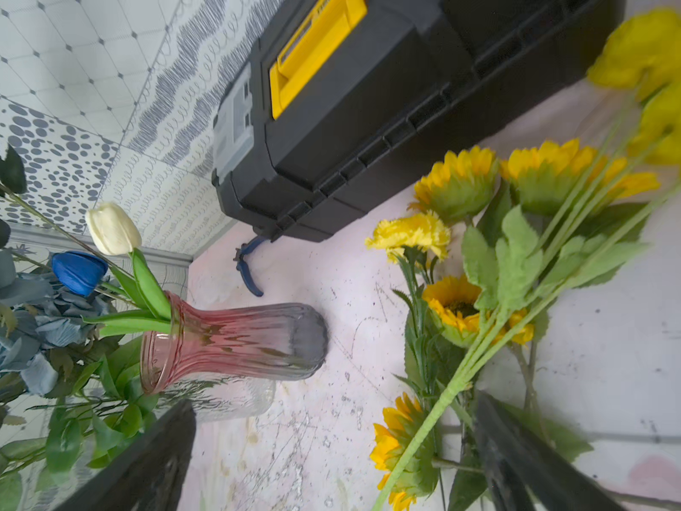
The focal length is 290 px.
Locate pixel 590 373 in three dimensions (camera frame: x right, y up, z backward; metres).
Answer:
(0.194, -0.085, -0.230)

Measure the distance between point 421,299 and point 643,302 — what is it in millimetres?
156

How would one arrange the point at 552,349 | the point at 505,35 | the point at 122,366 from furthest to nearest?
the point at 122,366
the point at 552,349
the point at 505,35

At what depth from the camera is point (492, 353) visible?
22.0cm

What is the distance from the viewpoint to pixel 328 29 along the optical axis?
0.805 feet

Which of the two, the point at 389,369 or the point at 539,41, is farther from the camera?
the point at 389,369

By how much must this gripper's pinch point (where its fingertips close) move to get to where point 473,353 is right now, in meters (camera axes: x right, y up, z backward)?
(0.106, -0.022, -0.132)

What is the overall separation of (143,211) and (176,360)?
21.35 inches

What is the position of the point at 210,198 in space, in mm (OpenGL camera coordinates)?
(-307, 126, -657)

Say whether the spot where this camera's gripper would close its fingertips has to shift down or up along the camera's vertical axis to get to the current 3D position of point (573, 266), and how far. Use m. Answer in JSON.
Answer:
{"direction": "up", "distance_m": 0.042}

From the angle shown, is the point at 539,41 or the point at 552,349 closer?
the point at 539,41

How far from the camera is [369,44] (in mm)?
215

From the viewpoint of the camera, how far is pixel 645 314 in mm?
217

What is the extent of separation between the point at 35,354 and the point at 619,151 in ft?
1.809

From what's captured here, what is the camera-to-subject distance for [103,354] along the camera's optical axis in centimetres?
32.6

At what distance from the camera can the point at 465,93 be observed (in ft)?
0.771

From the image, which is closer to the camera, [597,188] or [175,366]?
[597,188]

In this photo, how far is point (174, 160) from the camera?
0.543 m

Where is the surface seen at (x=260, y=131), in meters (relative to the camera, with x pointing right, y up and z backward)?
(-0.083, 0.120, -0.292)

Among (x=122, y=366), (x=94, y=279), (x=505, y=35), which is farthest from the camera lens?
(x=122, y=366)

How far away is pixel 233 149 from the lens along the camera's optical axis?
1.082 ft

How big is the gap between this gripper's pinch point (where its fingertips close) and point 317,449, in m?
0.365

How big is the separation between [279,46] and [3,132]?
19.70 inches

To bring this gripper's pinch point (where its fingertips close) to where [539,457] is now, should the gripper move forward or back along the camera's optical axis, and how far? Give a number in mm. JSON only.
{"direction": "back", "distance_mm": 26}

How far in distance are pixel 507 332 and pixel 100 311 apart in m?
0.418

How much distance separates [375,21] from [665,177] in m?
0.242

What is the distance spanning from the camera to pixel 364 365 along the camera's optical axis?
371 millimetres
